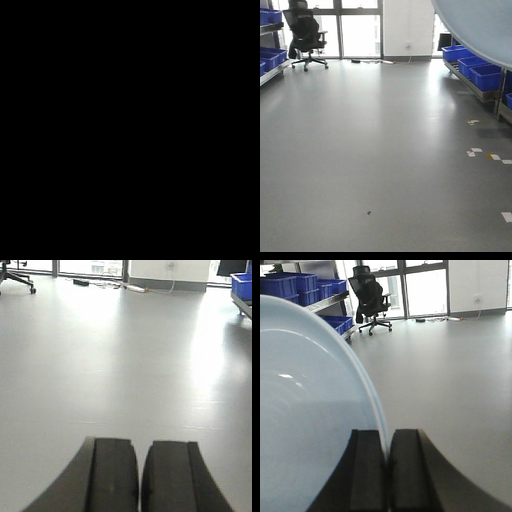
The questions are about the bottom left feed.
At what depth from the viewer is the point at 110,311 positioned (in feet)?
11.967

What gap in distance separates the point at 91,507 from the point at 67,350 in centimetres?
275.1

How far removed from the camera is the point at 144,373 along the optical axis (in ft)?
8.405

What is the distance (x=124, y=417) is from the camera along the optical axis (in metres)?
2.072

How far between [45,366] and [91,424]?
697 millimetres

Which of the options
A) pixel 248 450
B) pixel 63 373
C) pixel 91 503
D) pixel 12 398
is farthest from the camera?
pixel 63 373

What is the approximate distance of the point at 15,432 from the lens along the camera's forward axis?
189.1cm

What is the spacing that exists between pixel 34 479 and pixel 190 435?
74.0 cm

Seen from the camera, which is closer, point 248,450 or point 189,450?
point 189,450

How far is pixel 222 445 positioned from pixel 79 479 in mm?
1892

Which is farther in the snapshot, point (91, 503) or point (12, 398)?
point (12, 398)

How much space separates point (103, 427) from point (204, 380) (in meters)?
0.833

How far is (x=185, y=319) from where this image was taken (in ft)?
11.840

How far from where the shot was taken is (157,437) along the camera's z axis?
6.382 feet

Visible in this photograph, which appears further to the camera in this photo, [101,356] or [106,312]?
[106,312]

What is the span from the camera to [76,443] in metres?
1.849

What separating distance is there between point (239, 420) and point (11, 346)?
4.974 ft

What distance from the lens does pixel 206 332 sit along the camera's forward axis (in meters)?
3.335

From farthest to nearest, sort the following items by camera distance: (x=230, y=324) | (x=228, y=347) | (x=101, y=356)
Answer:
(x=230, y=324)
(x=228, y=347)
(x=101, y=356)

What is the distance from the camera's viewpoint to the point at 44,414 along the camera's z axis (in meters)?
2.050

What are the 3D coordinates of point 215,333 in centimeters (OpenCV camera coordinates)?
(69.8, -40.8, 332.9)

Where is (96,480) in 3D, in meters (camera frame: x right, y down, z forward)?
(-0.006, 0.021, 0.096)

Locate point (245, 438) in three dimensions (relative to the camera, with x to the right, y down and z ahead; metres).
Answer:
(0.553, 0.241, 1.986)
